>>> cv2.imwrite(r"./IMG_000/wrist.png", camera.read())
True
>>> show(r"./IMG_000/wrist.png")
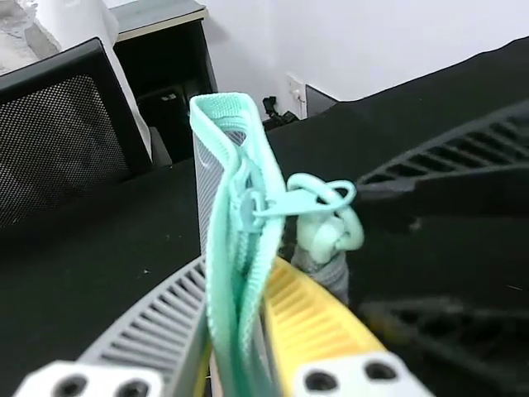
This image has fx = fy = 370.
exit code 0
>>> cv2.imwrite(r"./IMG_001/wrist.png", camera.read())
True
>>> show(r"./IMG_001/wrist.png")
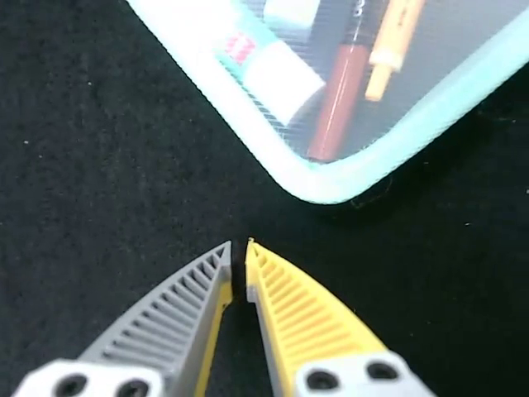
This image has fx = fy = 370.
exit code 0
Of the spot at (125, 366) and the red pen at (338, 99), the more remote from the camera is the red pen at (338, 99).
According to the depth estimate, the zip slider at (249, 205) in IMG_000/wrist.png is 11 cm from the camera.
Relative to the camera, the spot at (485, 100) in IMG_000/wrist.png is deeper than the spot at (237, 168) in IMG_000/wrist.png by 38 cm.
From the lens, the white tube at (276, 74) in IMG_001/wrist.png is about 14 cm away.
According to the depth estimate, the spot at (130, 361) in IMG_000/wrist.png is 8 cm from the camera.
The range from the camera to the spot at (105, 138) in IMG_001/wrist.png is 16 cm.
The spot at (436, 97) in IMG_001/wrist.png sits 14 cm from the camera.
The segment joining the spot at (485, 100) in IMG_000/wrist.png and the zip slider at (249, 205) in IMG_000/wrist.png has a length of 52 cm.
